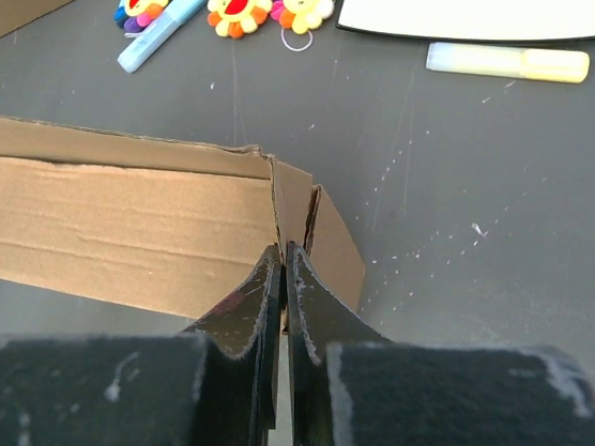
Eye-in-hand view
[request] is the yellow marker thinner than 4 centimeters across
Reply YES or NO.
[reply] YES
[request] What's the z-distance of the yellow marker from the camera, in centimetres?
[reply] 32.7 centimeters
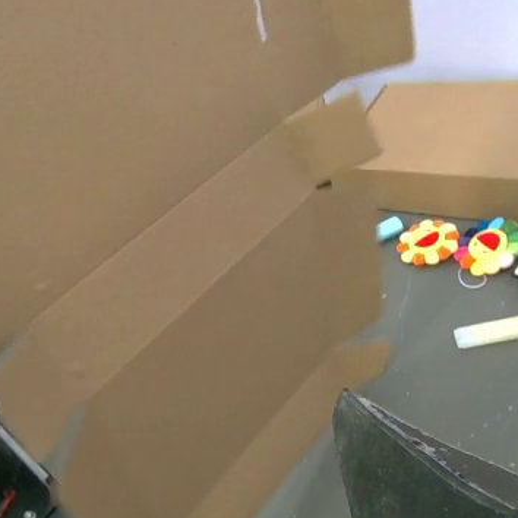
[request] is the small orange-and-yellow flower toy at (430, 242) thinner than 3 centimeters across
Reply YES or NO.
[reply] NO
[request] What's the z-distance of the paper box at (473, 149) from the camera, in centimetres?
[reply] 66.7 centimeters
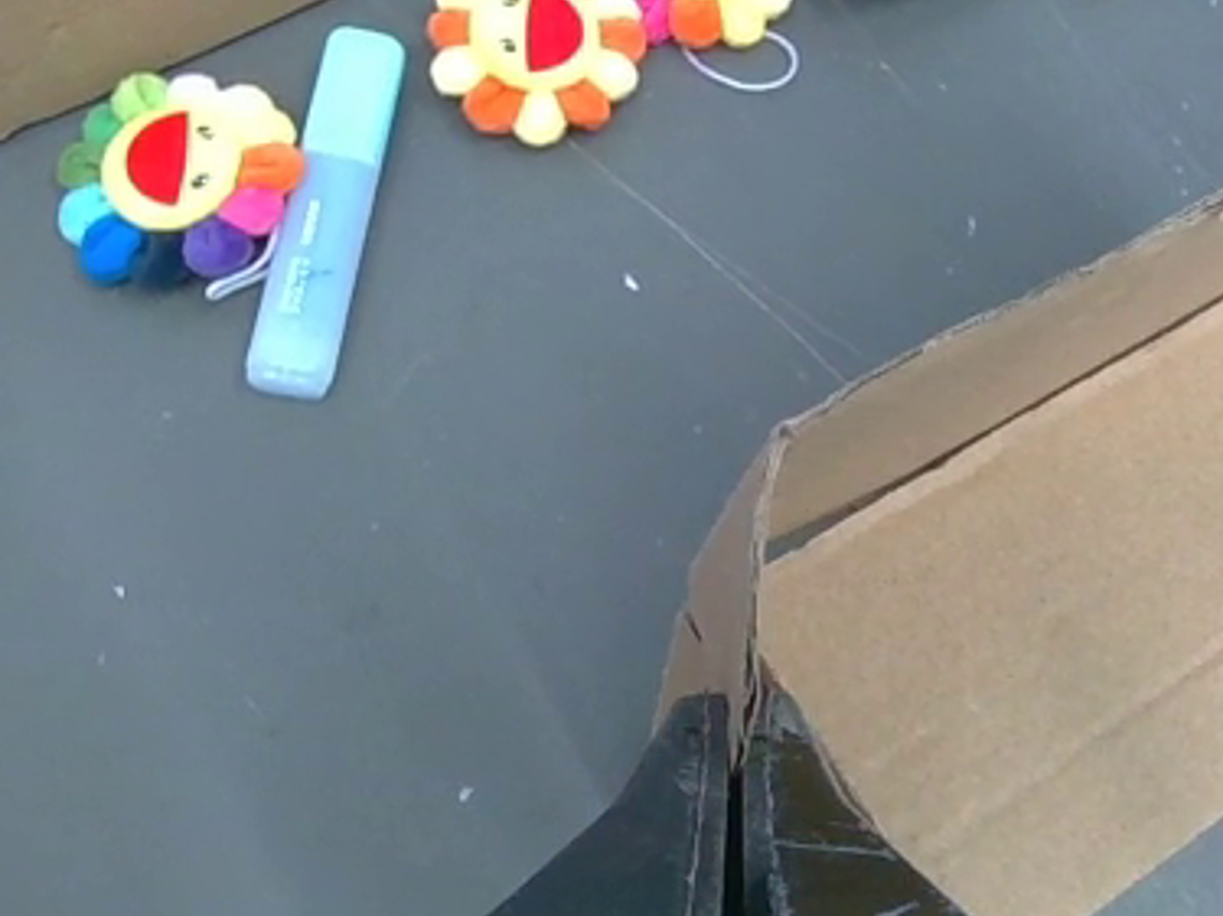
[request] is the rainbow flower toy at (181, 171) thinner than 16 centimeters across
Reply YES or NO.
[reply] YES
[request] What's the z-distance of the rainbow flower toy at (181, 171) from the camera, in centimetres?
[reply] 35.7 centimeters
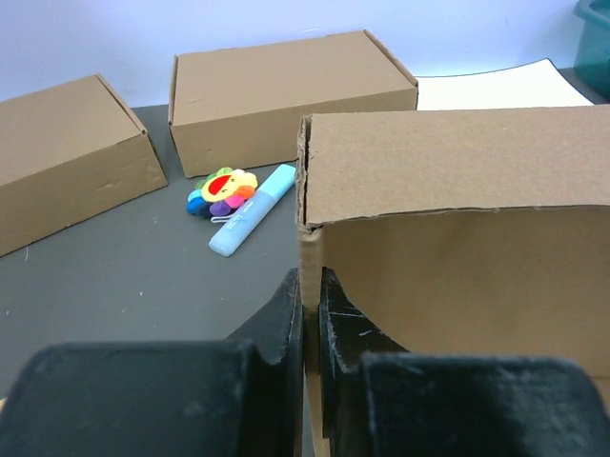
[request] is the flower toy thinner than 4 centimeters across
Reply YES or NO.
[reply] NO
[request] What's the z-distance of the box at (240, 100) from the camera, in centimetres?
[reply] 38.7 centimeters
